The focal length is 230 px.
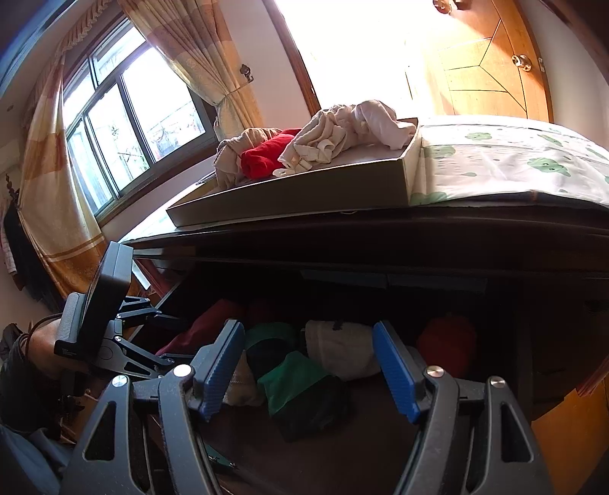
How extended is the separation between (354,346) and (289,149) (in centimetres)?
21.4

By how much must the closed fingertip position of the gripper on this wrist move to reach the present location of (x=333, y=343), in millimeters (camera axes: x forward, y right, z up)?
(55, 21, -30)

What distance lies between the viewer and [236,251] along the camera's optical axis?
0.21 m

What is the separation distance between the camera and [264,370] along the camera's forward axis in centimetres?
17.8

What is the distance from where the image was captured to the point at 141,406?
0.165ft

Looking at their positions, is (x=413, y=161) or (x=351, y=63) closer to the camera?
(x=413, y=161)

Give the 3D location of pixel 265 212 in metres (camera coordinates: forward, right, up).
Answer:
(0.172, -0.031, 0.038)

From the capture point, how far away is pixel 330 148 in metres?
0.24

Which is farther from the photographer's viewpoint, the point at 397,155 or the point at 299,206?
the point at 397,155

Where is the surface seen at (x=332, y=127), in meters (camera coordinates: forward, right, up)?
(0.239, 0.029, 0.157)

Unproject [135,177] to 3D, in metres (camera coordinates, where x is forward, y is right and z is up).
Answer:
(1.245, -1.222, 0.601)

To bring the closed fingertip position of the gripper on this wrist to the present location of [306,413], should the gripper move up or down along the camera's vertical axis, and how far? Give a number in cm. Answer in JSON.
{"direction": "down", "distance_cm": 7.8}

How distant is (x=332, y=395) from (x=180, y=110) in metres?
1.51

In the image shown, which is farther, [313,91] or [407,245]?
[313,91]

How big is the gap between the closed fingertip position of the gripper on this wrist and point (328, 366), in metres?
0.07

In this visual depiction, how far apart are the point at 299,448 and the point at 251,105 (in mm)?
1218

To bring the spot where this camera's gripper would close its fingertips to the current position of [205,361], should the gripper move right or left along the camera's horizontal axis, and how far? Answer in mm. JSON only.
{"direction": "left", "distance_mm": 37}

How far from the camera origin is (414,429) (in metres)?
0.13

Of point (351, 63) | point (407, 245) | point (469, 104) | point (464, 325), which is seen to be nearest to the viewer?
point (407, 245)

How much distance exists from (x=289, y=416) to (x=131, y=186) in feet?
5.85

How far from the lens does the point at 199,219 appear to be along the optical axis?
0.22m

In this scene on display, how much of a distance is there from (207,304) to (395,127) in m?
0.31

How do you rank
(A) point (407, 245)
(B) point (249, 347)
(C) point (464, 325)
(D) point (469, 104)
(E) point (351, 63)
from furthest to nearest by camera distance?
(E) point (351, 63)
(D) point (469, 104)
(B) point (249, 347)
(C) point (464, 325)
(A) point (407, 245)

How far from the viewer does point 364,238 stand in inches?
5.42

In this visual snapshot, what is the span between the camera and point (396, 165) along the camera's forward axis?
105 millimetres

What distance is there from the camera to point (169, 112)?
1.00 m

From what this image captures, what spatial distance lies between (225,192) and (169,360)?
15.1 cm
